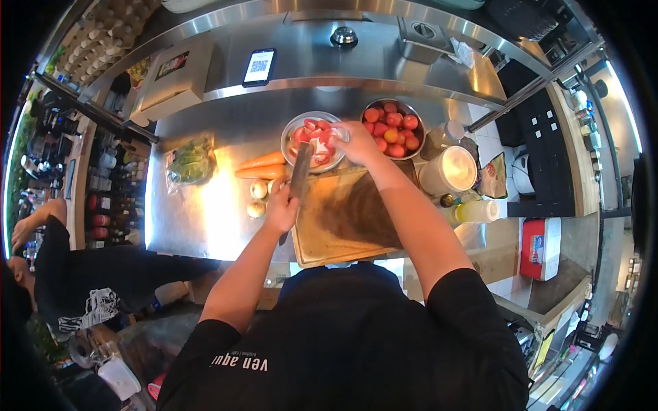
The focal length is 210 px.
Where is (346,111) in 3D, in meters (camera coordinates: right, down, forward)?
(0.094, -0.404, 0.845)

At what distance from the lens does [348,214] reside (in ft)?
2.232

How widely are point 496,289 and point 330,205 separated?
192.5cm

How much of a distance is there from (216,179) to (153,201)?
3.737 ft

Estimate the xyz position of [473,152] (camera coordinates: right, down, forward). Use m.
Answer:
(0.609, -0.214, 0.691)

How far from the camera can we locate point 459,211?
2.230ft

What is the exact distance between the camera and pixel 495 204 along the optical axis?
1.637 ft

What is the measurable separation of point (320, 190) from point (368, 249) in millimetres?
247

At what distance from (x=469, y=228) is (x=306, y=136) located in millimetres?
717

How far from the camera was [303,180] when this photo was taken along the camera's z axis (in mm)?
586

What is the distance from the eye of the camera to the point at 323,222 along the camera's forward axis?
2.220ft

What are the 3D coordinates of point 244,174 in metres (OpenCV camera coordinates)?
(-0.282, -0.107, 0.702)

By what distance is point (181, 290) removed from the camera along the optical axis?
117.7 cm

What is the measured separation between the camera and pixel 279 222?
0.512 metres

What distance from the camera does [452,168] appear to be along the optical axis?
67.4cm

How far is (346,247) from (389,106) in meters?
0.507

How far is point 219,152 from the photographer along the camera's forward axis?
174.8 centimetres
